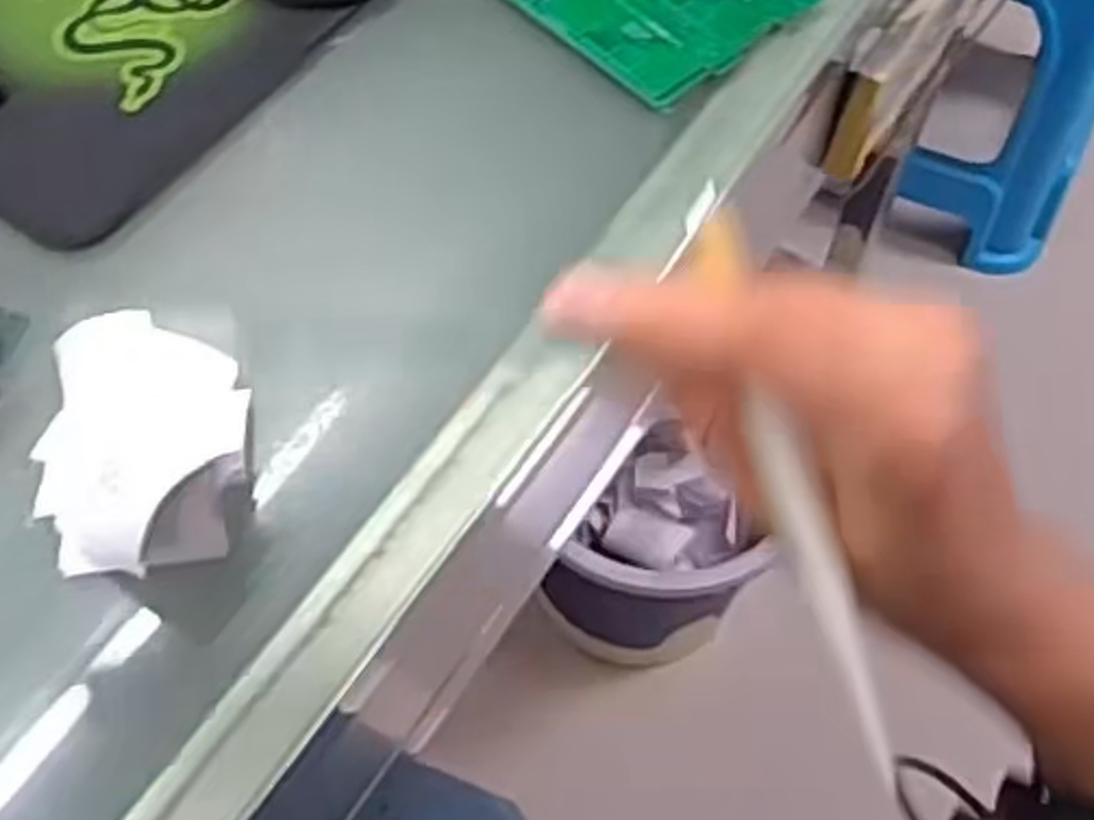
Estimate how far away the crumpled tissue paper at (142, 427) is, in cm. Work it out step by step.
Edge pixels: (140, 309), (140, 578)
Real size: about 9.1 cm
Size in the image = 578 - 309 = 269 px
Focal length: about 1250 px
Depth = focal length * real size / size in the image = 1250 * 9.1 / 269 = 42.3 cm
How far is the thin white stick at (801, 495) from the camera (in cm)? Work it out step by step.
Edge pixels: (702, 197), (890, 794)
Real size: about 14.2 cm
Size in the image = sqrt((890 - 702)^2 + (794 - 197)^2) = 626 px
Depth = focal length * real size / size in the image = 1250 * 14.2 / 626 = 28.4 cm
